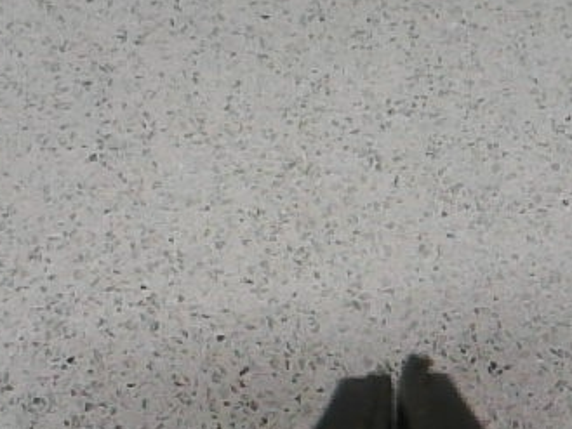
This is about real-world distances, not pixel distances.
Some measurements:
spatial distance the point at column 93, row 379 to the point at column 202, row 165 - 7.8 centimetres
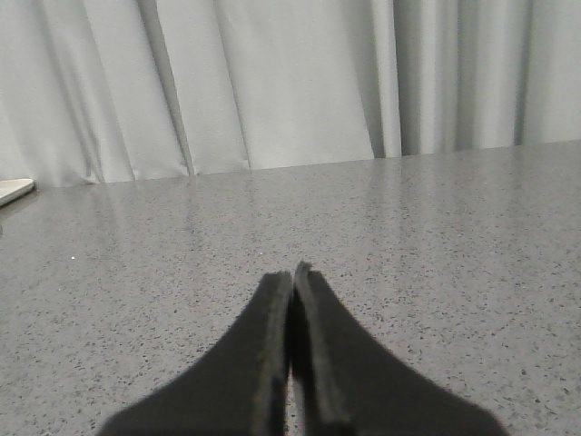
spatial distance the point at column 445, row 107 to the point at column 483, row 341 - 50.2 centimetres
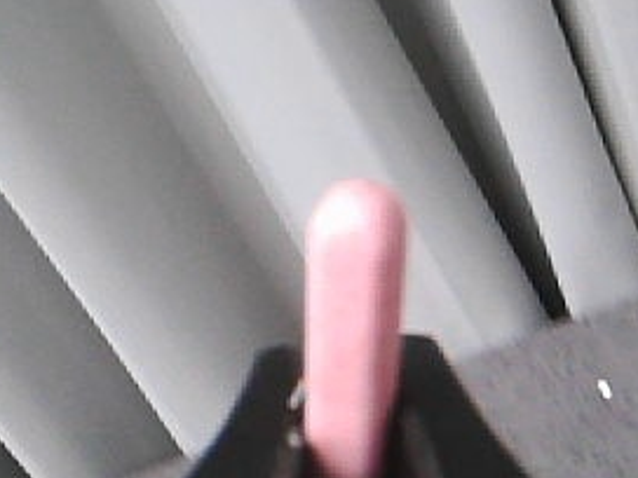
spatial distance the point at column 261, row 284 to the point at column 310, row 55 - 14.9 centimetres
